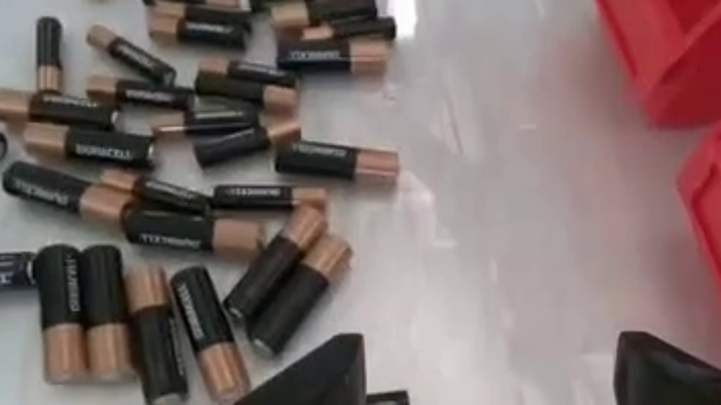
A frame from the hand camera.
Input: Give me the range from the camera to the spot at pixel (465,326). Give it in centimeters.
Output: Its depth is about 23.9 centimeters.
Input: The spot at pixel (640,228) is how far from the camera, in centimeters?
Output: I'd say 26.3 centimeters.
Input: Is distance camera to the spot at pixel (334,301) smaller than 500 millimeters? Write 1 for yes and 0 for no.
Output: 1
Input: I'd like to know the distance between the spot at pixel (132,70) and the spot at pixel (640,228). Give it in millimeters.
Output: Roughly 229 millimeters.
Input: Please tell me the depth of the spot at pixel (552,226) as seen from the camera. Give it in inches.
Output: Its depth is about 10.4 inches.
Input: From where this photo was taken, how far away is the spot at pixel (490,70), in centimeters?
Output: Looks like 31.1 centimeters.
